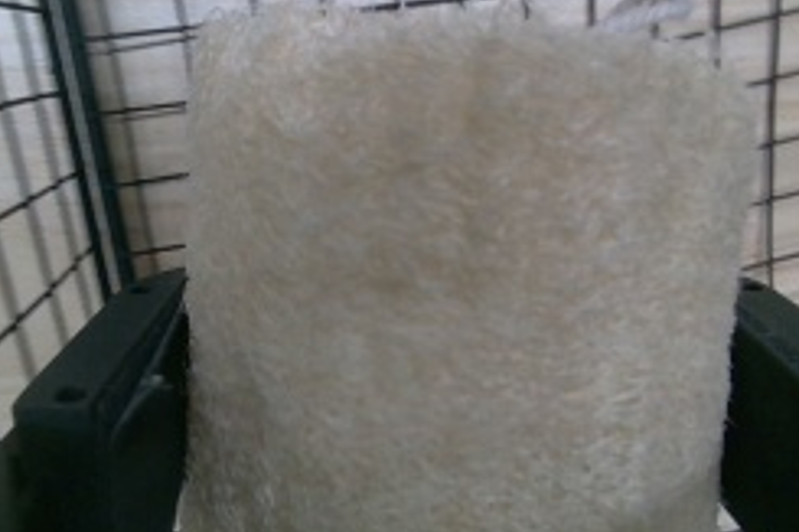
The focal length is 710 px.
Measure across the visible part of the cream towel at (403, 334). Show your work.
Real size ≈ 5.6 cm
Edges: (189, 330), (727, 341)
Apparent size = √((727 - 189)² + (341 - 330)²) = 538 px
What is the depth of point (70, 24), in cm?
12.3
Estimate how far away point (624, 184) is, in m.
0.07
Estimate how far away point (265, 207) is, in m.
0.07
